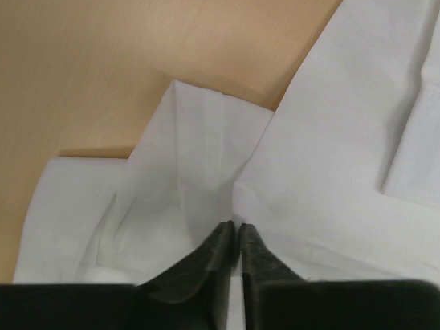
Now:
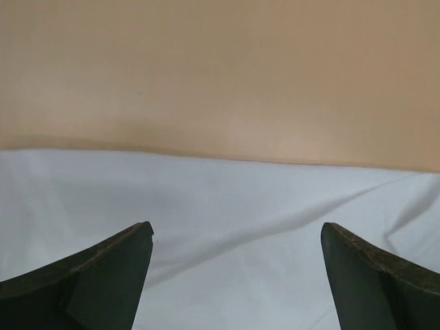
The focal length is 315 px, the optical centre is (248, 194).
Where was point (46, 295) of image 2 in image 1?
on the gripper
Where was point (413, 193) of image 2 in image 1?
out of view
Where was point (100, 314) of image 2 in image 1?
on the gripper
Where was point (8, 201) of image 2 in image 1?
[149, 161]
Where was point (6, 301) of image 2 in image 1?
on the gripper
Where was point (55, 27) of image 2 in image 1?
out of view
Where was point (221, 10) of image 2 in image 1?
out of view
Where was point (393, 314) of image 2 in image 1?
on the gripper
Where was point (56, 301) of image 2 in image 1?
on the gripper
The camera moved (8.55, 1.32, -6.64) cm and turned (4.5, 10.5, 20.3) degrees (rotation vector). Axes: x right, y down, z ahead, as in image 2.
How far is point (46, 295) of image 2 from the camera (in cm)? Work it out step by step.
Same point in image 1: it moves with the camera, so can't triangulate
Depth ≈ 7.2 cm
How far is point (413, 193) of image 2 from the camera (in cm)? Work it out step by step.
Same point in image 1: out of view, so can't triangulate
Depth ≈ 34.5 cm
